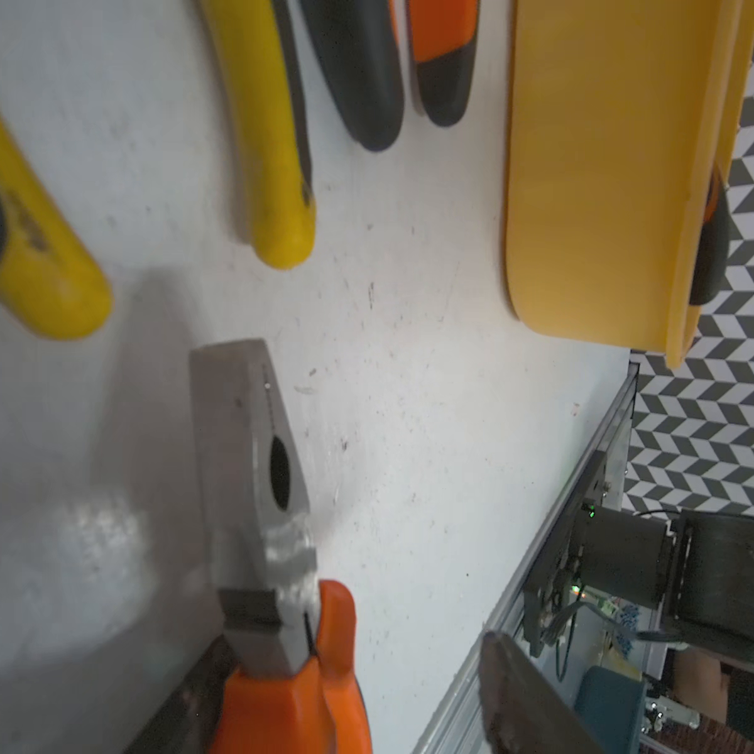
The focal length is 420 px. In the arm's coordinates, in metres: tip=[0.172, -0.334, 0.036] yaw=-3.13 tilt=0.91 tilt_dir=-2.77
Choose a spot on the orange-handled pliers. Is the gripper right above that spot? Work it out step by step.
Orange-handled pliers: pixel (293, 697)
Spot straight below the gripper: (342, 644)
Gap right in the image ~ -0.021 m
Gap up in the image ~ 0.006 m, after correcting for the viewing angle (in raw pixels, the point is below the landing spot)
Image right, in the arm's axes = (cos(yaw), sin(yaw)) = (cos(-3.13), sin(-3.13)) = (-1.000, -0.012)
Image up, in the arm's axes = (-sin(yaw), cos(yaw)) = (0.012, -1.000)
Move = gap right * image right + gap up * image up = -0.021 * (-1.000, -0.012) + 0.006 * (0.012, -1.000) = (0.021, -0.006) m
Goal = tip + move = (0.172, -0.334) + (0.021, -0.006) = (0.193, -0.340) m
Length of the move = sqrt(0.021**2 + (-0.006)**2) = 0.022 m
Lined up (within 0.02 m)? 0.022 >= 0.02, so no
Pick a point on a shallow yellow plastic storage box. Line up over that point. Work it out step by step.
Shallow yellow plastic storage box: pixel (628, 71)
Spot straight below the gripper: (342, 644)
Gap right in the image ~ 0.104 m
Gap up in the image ~ 0.138 m
Image right, in the arm's axes = (cos(yaw), sin(yaw)) = (cos(-3.13), sin(-3.13)) = (-1.000, -0.012)
Image up, in the arm's axes = (-sin(yaw), cos(yaw)) = (0.012, -1.000)
Move = gap right * image right + gap up * image up = 0.104 * (-1.000, -0.012) + 0.138 * (0.012, -1.000) = (-0.102, -0.139) m
Goal = tip + move = (0.172, -0.334) + (-0.102, -0.139) = (0.070, -0.473) m
Length of the move = sqrt((-0.102)**2 + (-0.139)**2) = 0.172 m
Already lined up (within 0.02 m)? 0.172 >= 0.02, so no
